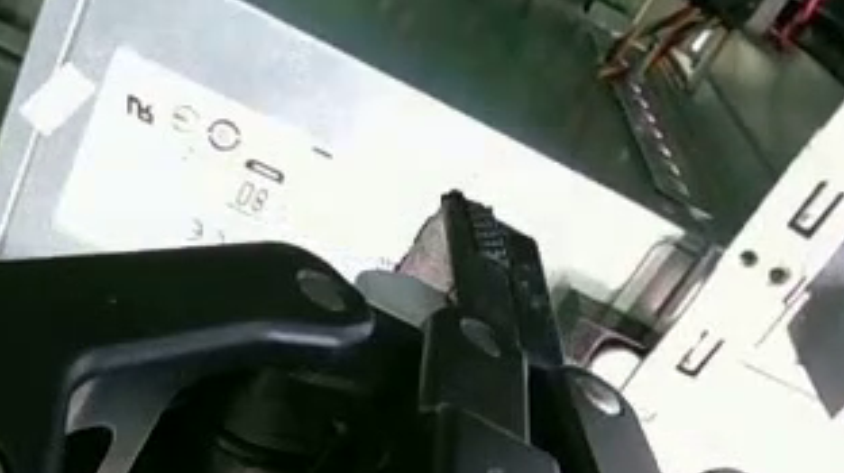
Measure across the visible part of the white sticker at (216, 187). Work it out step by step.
Real size ≈ 5.0 cm
Edge pixels: (85, 138), (318, 225)
Size in pixels = sqrt((318 - 85)^2 + (225 - 138)^2) = 249 px
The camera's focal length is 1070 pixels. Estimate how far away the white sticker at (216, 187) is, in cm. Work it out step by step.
Depth = focal length * real size / size in pixels = 1070 * 5.0 / 249 = 21.5 cm
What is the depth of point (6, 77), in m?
0.35
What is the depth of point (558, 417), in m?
0.12
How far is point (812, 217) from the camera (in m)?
0.20
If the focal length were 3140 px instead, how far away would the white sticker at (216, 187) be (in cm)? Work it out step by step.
Depth = focal length * real size / size in pixels = 3140 * 5.0 / 249 = 63.1 cm
